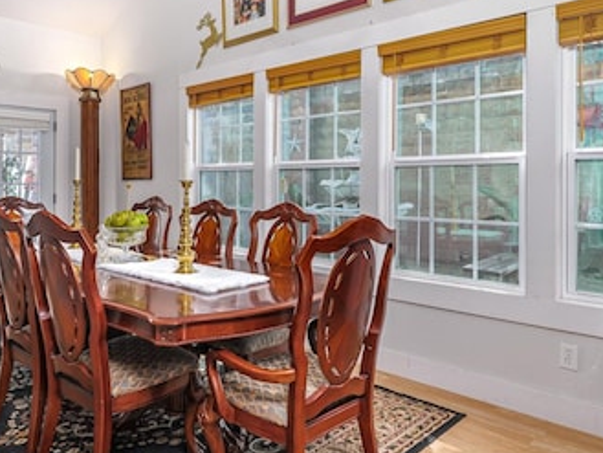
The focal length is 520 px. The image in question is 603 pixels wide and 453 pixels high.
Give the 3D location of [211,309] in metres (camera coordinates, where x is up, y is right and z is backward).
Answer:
(-0.28, -0.32, -1.82)

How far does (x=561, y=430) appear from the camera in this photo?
269 cm

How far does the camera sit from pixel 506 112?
113 inches

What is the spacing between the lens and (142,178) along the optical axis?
195 inches

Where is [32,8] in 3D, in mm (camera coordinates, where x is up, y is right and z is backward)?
(2125, -2629, -4606)

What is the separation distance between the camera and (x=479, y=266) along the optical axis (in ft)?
9.97

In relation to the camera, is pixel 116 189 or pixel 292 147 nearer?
pixel 292 147

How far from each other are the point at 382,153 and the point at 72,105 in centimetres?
371

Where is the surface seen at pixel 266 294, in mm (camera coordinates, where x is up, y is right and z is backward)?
(-259, -150, -2098)

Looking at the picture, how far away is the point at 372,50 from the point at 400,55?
0.63 ft

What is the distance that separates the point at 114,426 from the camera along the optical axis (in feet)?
7.54

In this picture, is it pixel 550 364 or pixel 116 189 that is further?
pixel 116 189

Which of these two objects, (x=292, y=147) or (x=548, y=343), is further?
(x=292, y=147)

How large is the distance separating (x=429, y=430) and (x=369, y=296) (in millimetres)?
1147

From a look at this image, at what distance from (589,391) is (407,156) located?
150 cm

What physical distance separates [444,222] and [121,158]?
3.47m

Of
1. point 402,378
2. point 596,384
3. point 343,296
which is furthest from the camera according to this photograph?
point 402,378

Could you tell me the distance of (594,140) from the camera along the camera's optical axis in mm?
2610

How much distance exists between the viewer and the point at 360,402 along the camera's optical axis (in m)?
1.99

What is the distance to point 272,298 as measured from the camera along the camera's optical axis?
6.66 ft

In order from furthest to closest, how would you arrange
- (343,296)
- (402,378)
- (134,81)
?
(134,81)
(402,378)
(343,296)

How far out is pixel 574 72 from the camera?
2.61 metres

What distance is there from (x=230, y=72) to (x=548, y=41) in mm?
2303
